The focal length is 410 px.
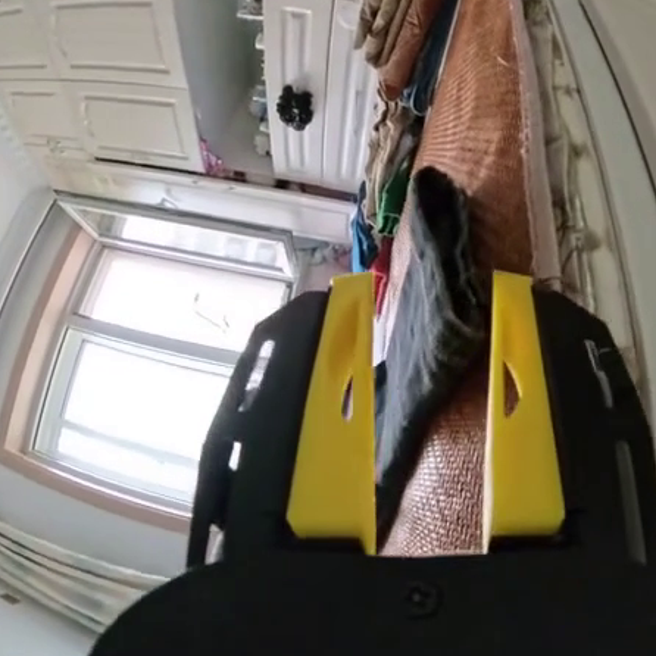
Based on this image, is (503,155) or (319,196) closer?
(503,155)

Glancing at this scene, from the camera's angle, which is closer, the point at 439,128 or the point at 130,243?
the point at 439,128

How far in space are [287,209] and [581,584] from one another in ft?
7.756

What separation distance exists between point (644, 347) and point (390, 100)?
72.5 cm

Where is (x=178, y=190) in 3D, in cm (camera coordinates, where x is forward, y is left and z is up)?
(228.1, 88.8, 75.1)

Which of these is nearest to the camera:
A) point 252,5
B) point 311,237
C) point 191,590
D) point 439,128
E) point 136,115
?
point 191,590

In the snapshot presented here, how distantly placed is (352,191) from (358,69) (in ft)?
2.530

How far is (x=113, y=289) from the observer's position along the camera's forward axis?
2.962 m

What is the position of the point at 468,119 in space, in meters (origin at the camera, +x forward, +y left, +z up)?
(0.325, -0.118, 0.187)

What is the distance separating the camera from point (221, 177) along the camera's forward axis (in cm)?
218.1

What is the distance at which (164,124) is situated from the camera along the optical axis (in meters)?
1.879

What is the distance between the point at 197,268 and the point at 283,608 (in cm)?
317.7

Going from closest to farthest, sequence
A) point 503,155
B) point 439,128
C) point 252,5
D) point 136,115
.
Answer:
point 503,155, point 439,128, point 252,5, point 136,115

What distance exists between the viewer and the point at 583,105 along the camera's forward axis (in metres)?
0.211

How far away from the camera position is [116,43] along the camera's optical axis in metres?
1.462

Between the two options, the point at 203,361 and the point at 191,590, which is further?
the point at 203,361

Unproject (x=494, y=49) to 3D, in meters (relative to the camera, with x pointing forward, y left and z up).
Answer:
(0.290, -0.134, 0.247)

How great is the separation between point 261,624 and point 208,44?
2078 mm

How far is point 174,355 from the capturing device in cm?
276.2

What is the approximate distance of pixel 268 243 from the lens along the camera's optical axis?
260.9cm

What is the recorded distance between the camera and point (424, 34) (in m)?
0.577

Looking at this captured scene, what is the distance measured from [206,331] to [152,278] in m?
0.617

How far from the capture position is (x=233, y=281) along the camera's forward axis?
3.011m
